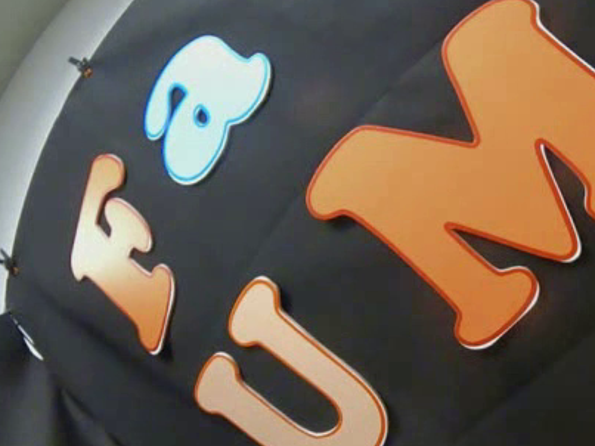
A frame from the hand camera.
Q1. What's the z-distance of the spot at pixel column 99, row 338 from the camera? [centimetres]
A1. 91.8 centimetres

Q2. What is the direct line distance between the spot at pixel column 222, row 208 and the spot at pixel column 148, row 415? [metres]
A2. 0.514 metres

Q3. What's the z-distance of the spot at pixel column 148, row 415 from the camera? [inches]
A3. 34.1 inches

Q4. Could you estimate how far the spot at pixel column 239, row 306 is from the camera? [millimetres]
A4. 677 millimetres

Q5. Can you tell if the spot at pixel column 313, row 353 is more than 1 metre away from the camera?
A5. No

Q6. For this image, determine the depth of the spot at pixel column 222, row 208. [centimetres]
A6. 68.2 centimetres

